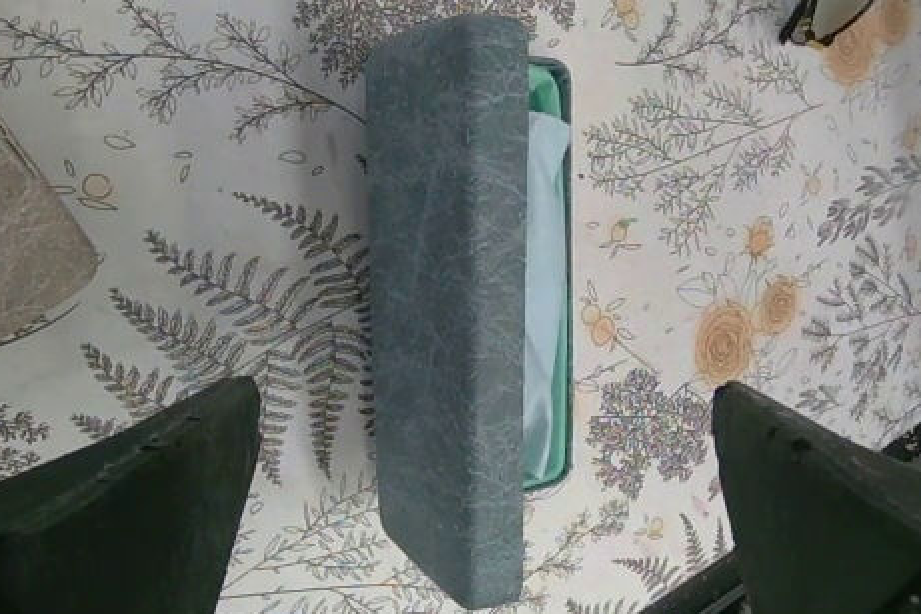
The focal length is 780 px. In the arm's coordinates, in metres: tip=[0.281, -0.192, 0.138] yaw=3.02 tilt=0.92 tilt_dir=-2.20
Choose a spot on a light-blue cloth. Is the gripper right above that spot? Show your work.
Light-blue cloth: pixel (548, 133)
Where the gripper would land: (275, 320)
Offset right in the image: about 0.088 m
Offset up in the image: about 0.064 m
Image right, in the arm's axes = (cos(yaw), sin(yaw)) = (cos(3.02), sin(3.02)) = (-0.993, 0.121)
Image up, in the arm's axes = (-sin(yaw), cos(yaw)) = (-0.121, -0.993)
Move = offset right * image right + offset up * image up = 0.088 * (-0.993, 0.121) + 0.064 * (-0.121, -0.993) = (-0.095, -0.053) m
Target = tip + move = (0.281, -0.192) + (-0.095, -0.053) = (0.186, -0.245) m
Length of the move = sqrt((-0.095)^2 + (-0.053)^2) = 0.109 m
Lined up (within 0.02 m)? 0.109 >= 0.02, so no
